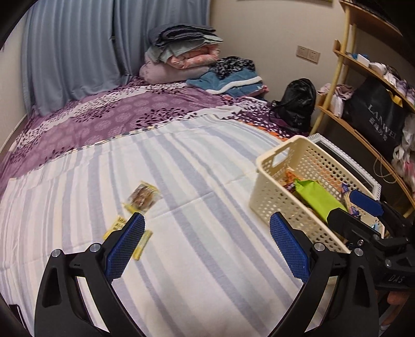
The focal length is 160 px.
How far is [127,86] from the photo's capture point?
108.8 cm

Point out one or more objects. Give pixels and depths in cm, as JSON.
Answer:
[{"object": "striped sheet", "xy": [181, 168], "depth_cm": 36.3}, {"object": "cream basket", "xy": [270, 187], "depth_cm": 21.9}, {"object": "green packet", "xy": [318, 198], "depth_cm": 21.2}]

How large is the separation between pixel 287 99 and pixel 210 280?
3.197 ft

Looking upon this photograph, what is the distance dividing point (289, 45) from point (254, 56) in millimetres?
350

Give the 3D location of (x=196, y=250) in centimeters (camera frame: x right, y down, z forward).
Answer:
(-1.4, 12.7, 22.9)

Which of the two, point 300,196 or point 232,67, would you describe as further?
point 232,67

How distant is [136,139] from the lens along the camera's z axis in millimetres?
571

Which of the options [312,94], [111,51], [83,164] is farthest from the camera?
[111,51]

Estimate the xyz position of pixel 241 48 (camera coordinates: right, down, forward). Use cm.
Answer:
(31.5, -107.9, 108.9)

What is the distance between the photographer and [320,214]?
0.195 meters

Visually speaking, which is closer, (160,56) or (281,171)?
(281,171)

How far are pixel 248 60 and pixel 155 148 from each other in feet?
3.844

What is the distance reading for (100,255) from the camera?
0.061 m

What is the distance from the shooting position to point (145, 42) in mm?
1052

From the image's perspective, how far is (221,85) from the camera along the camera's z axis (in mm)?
1060

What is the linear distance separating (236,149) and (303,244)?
0.379 meters

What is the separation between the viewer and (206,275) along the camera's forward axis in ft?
0.651

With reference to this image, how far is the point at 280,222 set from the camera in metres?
0.094
